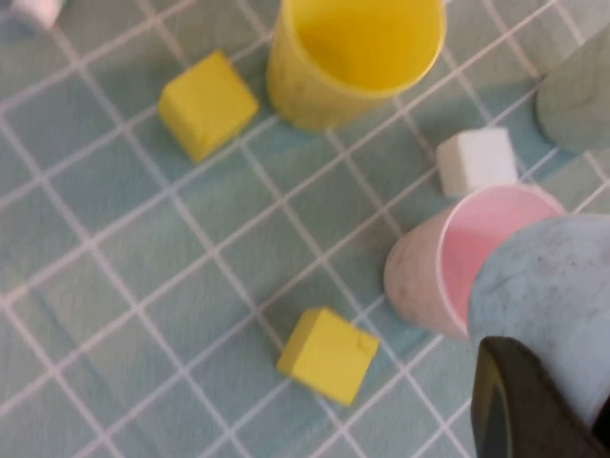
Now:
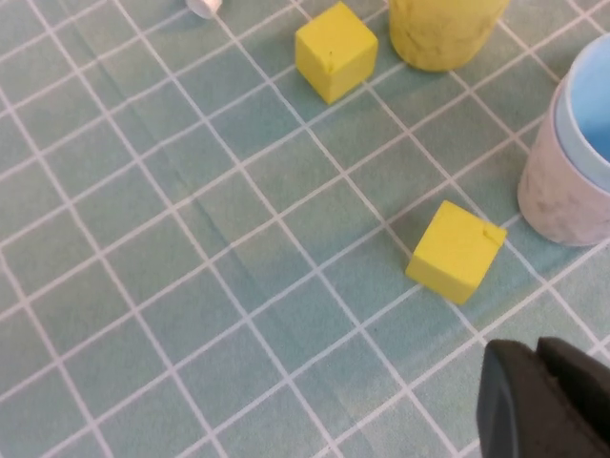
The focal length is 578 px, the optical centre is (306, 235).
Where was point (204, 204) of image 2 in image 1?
[45, 294]
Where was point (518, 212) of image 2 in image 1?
[382, 292]
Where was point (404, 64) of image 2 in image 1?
[280, 117]
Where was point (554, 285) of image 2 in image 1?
[410, 370]
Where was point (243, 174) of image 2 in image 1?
[94, 253]
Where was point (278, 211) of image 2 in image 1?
[138, 299]
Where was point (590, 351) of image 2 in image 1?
[436, 434]
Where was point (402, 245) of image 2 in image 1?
[273, 335]
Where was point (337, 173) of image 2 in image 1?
[206, 250]
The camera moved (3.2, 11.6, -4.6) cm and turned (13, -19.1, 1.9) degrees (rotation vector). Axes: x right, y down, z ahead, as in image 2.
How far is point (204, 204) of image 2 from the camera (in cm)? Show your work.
In image 1: (45, 294)
Lens distortion: small
Corrected for the turn = (45, 294) rotated by (-13, 19.1, -1.9) degrees = (251, 427)
Shift in y = 427 - 204 = 223 px
Pixels from centre = 427 - 235 = 192 px
Depth = (focal length × move down - pixels from centre × move ahead) / shift = (578 × 11.6 - 192 × (-4.6)) / 223 = (6704.8 - (-883.2)) / 223 = 7588 / 223 = 34.0 cm
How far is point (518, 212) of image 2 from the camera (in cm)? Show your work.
In image 1: (382, 292)
Lens distortion: small
Corrected for the turn = (382, 292) rotated by (-13, 19.1, -1.9) degrees = (611, 439)
Shift in y = 439 - 212 = 227 px
Pixels from centre = 439 - 235 = 204 px
Depth = (focal length × move down - pixels from centre × move ahead) / shift = (578 × 11.6 - 204 × (-4.6)) / 227 = (6704.8 - (-938.4)) / 227 = 7643.2 / 227 = 33.7 cm
